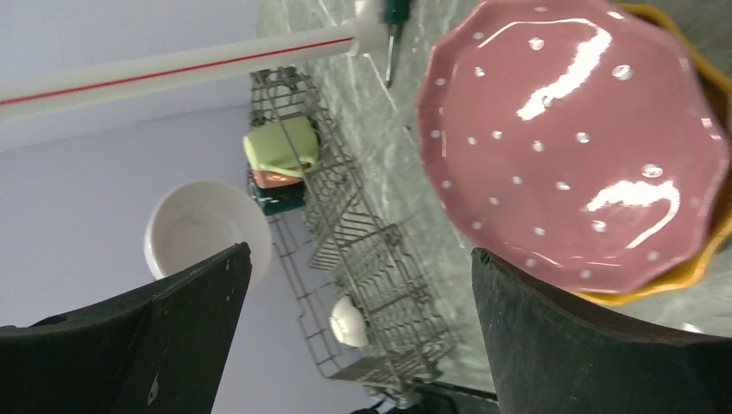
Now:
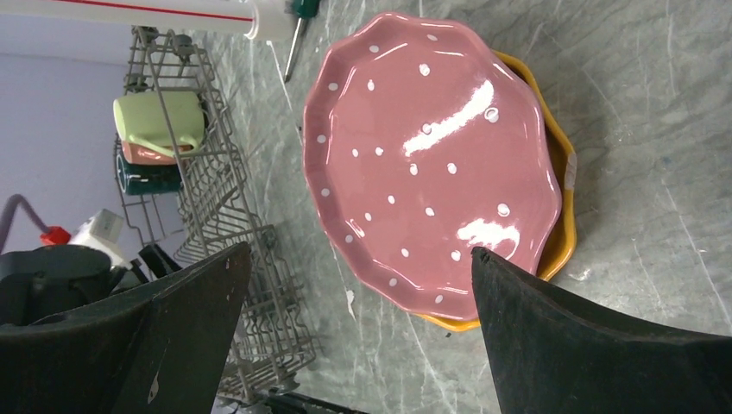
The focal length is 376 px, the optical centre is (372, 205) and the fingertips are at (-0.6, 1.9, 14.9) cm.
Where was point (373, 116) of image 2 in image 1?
[486, 101]
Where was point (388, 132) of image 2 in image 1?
[505, 114]
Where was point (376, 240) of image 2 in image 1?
[506, 222]
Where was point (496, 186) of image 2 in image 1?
[639, 147]
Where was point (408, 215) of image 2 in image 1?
[538, 192]
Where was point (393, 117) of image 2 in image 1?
[507, 98]
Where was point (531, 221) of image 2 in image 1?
[691, 176]
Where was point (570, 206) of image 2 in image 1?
out of view
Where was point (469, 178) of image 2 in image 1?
[603, 144]
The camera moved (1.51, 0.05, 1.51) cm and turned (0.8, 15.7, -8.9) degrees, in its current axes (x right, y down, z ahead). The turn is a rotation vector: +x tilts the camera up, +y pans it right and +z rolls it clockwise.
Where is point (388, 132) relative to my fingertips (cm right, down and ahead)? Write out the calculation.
Match in image 1: (505, 114)
Lens distortion: small
Corrected for the turn = (505, 114) rotated by (-0.8, -15.7, 8.9) degrees = (408, 137)
Disparity in x = 408 − 388 = 20 px
Pixels from centre = 408 − 372 = 36 px
Depth = (focal length × move right − pixels from centre × move ahead) / disparity = (376 × 1.51 − 36 × 1.51) / 20 = (567.76 − 54.36) / 20 = 513.4 / 20 = 25.7 cm
Right of the camera = (x − centre x) × depth / focal length = (388 − 372) × 25.7 / 376 = 1.1 cm
Down from the camera = (y − centre y) × depth / focal length = (132 − 205) × 25.7 / 376 = -5.0 cm
Offset = (right, down, depth) − fingertips = (1.1, -5.0, 25.7) − (-0.6, 1.9, 14.9) = (1.7, -6.9, 10.8) cm
Is that point where the fingertips would close? no
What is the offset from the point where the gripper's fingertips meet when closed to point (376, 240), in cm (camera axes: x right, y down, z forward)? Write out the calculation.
Match in image 1: (506, 222)
Lens distortion: small
Corrected for the turn = (506, 222) rotated by (-0.8, -15.7, 8.9) degrees = (394, 238)
Disparity in x = 394 − 376 = 18 px
Pixels from centre = 394 − 372 = 22 px
Depth = (focal length × move right − pixels from centre × move ahead) / disparity = (376 × 1.51 − 22 × 1.51) / 18 = (567.76 − 33.22) / 18 = 534.54 / 18 = 29.7 cm
Right of the camera = (x − centre x) × depth / focal length = (376 − 372) × 29.7 / 376 = 0.3 cm
Down from the camera = (y − centre y) × depth / focal length = (240 − 205) × 29.7 / 376 = 2.8 cm
Offset = (right, down, depth) − fingertips = (0.3, 2.8, 29.7) − (-0.6, 1.9, 14.9) = (0.9, 0.9, 14.8) cm
Is that point where the fingertips would close? no
